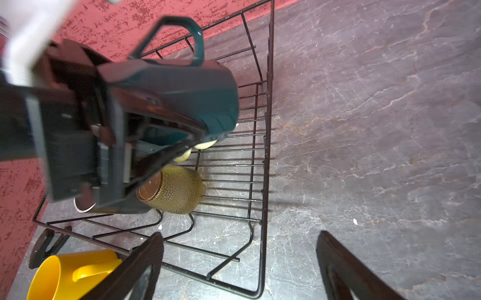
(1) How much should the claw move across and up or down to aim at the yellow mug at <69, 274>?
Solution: 262 millimeters to the left / 194 millimeters down
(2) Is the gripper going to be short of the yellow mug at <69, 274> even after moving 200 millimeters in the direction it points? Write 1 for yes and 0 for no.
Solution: 0
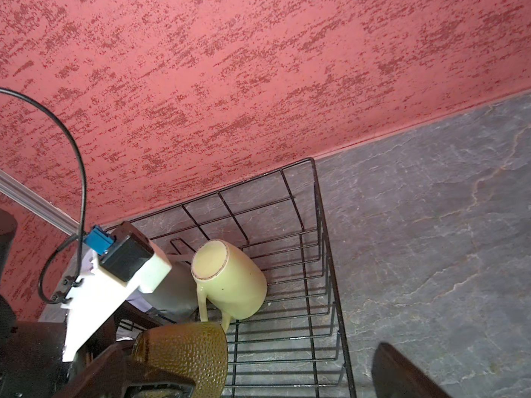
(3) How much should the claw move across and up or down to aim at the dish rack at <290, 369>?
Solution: 59 millimeters to the right / 233 millimeters down
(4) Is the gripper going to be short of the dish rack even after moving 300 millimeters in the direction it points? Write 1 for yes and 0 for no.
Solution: 0
